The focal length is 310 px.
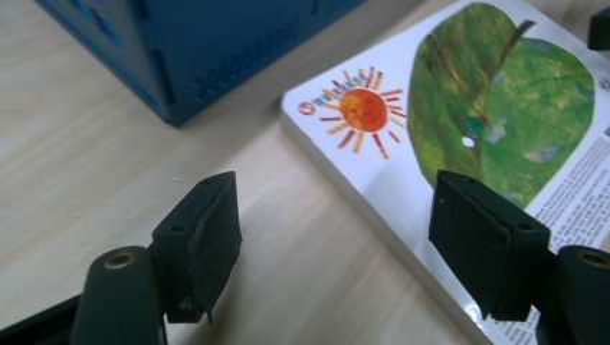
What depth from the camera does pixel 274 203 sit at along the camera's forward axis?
12.0 cm

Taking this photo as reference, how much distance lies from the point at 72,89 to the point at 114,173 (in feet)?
0.148

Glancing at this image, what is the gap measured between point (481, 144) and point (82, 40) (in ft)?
0.592

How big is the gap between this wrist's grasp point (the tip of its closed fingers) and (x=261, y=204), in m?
0.028

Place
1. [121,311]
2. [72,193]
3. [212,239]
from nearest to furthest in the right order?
[121,311] → [212,239] → [72,193]

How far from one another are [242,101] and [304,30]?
5.0 cm

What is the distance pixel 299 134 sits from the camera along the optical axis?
130 millimetres

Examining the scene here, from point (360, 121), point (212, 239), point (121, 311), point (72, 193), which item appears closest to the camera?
point (121, 311)

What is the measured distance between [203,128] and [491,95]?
0.137 meters

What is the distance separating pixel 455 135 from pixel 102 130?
148mm

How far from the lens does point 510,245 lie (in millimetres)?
62

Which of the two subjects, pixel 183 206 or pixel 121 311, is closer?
pixel 121 311

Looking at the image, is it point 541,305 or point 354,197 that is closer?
point 541,305

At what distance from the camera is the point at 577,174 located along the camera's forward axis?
0.137 meters

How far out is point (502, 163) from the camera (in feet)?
0.425

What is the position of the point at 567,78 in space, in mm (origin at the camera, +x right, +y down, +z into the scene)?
(140, -50, 164)

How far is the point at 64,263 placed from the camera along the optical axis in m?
0.099

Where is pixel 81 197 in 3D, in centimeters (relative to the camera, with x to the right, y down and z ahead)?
(-7.9, 0.9, 10.9)

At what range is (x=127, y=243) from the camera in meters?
0.105

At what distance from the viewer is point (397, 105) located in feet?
0.460

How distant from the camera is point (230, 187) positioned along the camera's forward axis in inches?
3.47

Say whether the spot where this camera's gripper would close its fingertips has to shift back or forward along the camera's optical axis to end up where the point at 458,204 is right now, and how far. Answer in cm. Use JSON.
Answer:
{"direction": "back", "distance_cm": 3.4}

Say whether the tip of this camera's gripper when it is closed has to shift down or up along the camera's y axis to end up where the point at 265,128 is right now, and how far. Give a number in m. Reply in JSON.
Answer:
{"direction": "up", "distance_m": 0.025}

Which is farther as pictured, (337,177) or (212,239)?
(337,177)

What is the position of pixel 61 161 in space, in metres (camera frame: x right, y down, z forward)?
(-0.089, -0.004, 0.114)

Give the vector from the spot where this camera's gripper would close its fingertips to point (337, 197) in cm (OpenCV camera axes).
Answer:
(0.3, 0.4, 1.3)

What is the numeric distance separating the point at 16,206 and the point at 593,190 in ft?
0.736
